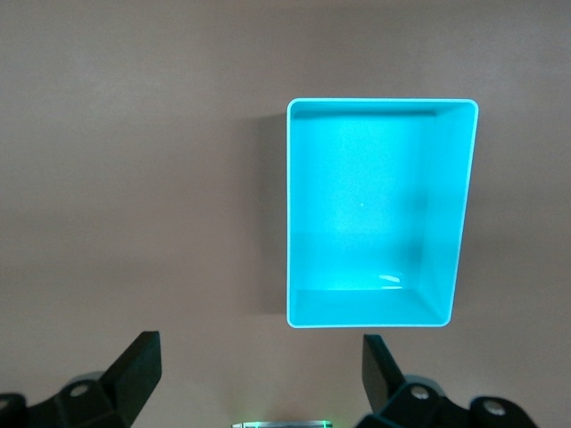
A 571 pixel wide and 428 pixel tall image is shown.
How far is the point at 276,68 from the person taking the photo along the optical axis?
18.20 inches

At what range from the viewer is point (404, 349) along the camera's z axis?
566mm

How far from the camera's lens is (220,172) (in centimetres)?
49.5

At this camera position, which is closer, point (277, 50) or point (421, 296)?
point (277, 50)

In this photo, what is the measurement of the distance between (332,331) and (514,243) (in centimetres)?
31.1

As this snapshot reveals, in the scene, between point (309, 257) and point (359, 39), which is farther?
point (309, 257)

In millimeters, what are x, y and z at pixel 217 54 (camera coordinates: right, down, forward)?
(-94, -214, 458)

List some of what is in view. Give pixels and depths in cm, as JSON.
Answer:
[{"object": "bin", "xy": [455, 215], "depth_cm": 44.2}]

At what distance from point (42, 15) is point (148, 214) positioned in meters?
0.291

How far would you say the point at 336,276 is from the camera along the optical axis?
0.537 m

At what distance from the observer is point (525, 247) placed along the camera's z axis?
522mm

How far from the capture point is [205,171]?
0.495m

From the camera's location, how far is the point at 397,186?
1.649 feet

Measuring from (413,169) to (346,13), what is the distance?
0.229 meters

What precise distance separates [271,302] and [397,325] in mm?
193

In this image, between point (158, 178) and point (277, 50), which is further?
point (158, 178)

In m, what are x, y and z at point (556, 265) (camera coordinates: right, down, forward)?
(0.415, 0.077, 0.528)

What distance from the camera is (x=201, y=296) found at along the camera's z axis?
0.542 m
